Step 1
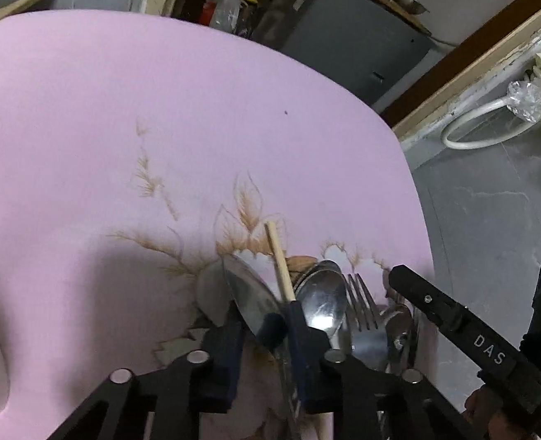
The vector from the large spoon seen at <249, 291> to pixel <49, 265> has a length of 100 mm.
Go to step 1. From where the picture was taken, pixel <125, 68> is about 134 mm away.
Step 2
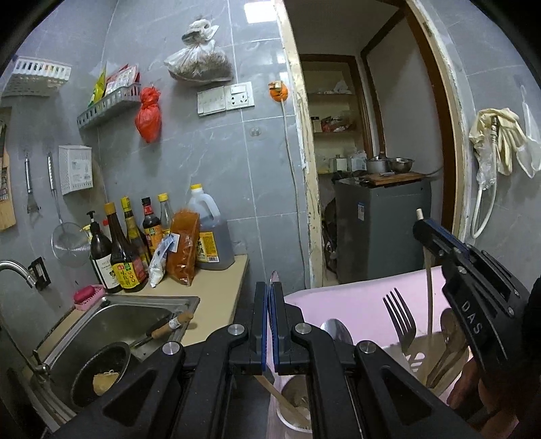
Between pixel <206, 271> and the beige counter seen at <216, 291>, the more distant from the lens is pixel <206, 271>.
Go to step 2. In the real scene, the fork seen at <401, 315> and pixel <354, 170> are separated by 1832 mm, point to point.
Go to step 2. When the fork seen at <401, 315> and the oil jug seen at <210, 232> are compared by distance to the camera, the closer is the fork.
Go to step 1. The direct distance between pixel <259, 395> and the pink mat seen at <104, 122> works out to 179 mm.
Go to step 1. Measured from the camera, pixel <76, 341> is 80 mm away.
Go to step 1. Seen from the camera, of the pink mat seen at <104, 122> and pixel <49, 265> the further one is the pink mat seen at <104, 122>.
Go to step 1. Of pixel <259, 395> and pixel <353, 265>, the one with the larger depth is pixel <353, 265>.
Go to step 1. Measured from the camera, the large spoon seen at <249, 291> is 113 mm away.
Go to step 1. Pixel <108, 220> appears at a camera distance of 110 mm.
